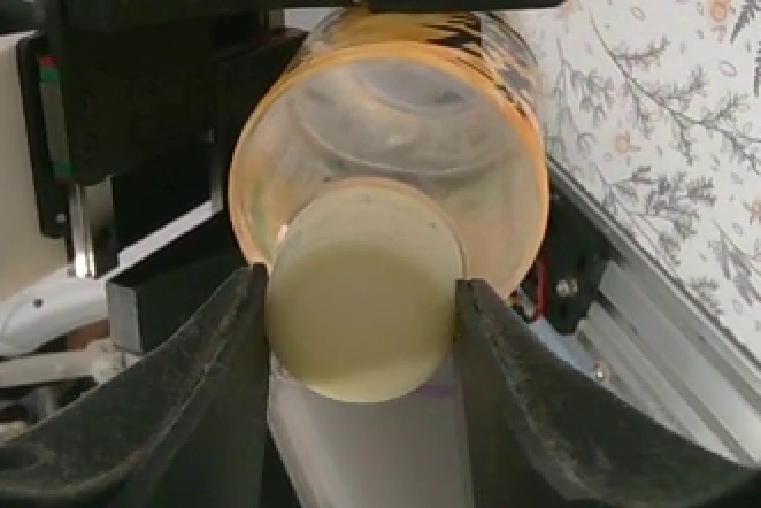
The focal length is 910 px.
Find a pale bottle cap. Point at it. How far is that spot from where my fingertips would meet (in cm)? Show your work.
Where the fingertips would meet: at (364, 289), depth ≈ 14.9 cm
Pale bottle cap: at (359, 297), depth ≈ 12.7 cm
Forward = object depth − fingertip depth = 12.7 − 14.9 = -2.2 cm
Right of the fingertips ≈ 0.0 cm
Down from the fingertips ≈ -0.2 cm
Distance = √(forward² + right² + down²) = √((-2.2)² + 0.0² + (-0.2)²) = 2.2 cm
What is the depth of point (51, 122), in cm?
21.8
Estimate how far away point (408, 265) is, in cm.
12.5
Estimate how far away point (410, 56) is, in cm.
16.3
